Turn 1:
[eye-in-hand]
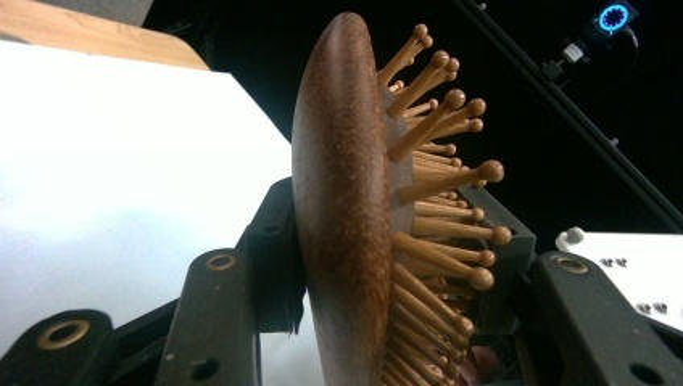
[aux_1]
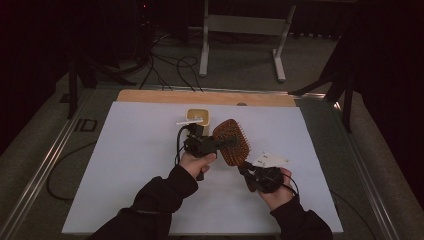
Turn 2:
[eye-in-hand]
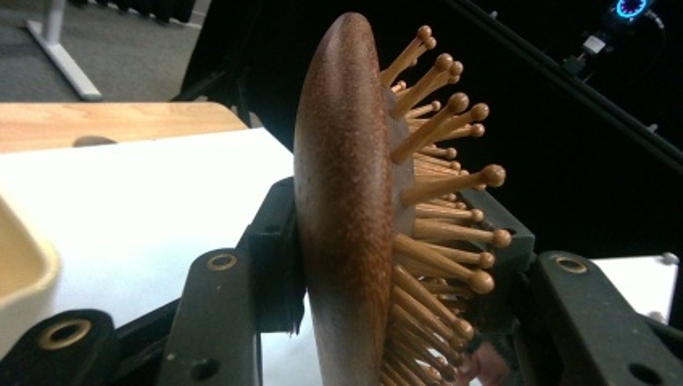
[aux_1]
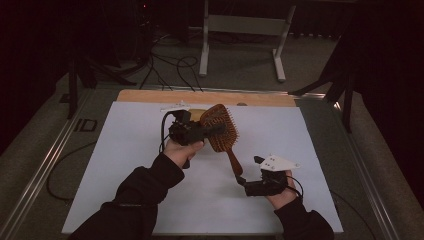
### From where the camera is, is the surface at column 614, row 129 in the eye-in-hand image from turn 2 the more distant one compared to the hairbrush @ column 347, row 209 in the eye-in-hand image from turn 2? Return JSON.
{"value": true}

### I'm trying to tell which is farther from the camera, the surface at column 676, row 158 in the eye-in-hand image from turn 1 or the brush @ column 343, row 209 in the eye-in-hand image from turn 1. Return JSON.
{"value": "surface at column 676, row 158 in the eye-in-hand image from turn 1"}

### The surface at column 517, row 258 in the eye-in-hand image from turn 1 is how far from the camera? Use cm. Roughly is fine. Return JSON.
{"value_cm": 8}

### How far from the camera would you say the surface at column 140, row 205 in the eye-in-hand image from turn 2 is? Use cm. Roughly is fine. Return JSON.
{"value_cm": 34}

